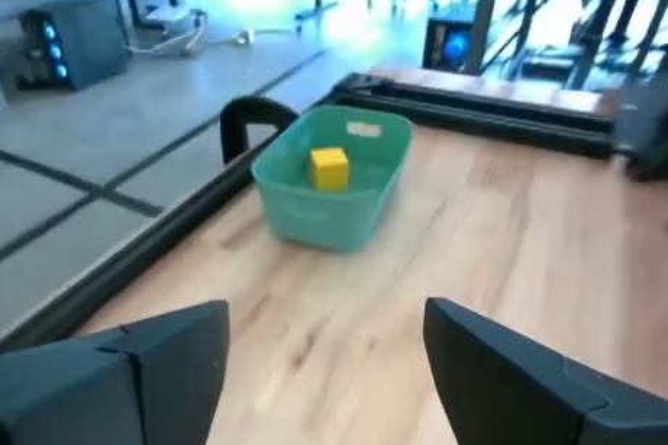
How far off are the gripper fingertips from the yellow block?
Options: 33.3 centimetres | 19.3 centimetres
33.3 centimetres
